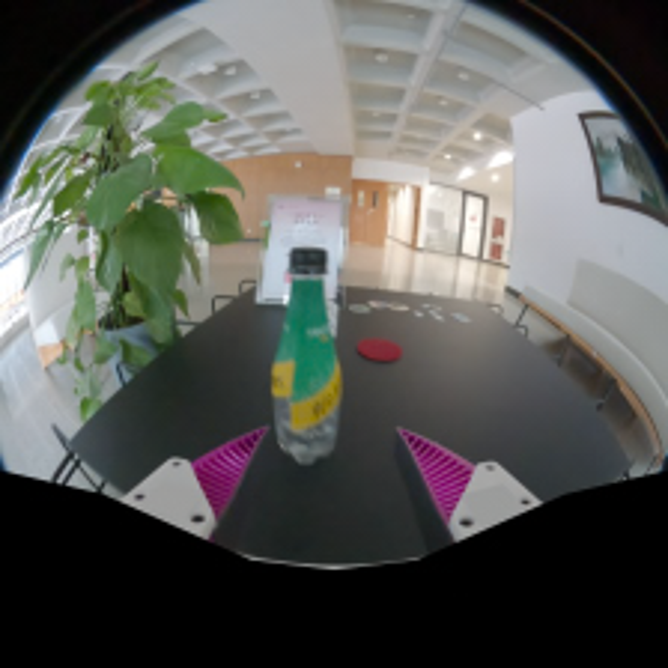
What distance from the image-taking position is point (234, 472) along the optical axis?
0.097 m

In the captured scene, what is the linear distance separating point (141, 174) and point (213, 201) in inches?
14.51

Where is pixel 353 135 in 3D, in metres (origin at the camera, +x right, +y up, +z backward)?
(0.414, 4.312, -4.463)

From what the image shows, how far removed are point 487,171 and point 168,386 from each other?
7161mm

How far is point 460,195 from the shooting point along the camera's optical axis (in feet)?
18.569

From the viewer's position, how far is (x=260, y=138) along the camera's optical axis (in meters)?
4.964

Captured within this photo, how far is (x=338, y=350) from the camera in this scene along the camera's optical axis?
19.63 inches

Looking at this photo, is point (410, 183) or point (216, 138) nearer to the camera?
point (216, 138)

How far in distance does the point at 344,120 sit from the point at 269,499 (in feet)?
17.754

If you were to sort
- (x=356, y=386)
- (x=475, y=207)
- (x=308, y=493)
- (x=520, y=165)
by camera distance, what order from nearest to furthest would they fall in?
(x=308, y=493), (x=356, y=386), (x=520, y=165), (x=475, y=207)

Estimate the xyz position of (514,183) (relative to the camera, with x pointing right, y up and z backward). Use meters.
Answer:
(2.626, 2.185, -2.594)

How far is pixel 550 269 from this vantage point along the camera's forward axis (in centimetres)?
207.6

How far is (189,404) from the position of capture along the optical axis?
1.019 ft

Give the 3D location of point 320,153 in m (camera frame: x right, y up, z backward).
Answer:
(-0.371, 4.819, -5.781)

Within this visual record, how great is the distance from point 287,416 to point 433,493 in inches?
6.25

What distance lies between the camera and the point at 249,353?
1.512 feet

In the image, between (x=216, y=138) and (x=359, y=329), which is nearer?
(x=359, y=329)

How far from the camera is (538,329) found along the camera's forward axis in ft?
6.446

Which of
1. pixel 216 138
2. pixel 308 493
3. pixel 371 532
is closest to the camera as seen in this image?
pixel 371 532

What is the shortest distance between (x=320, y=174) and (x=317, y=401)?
23.952 feet

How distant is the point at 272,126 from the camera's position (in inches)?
164.64

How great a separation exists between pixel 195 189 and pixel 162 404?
41.4 centimetres
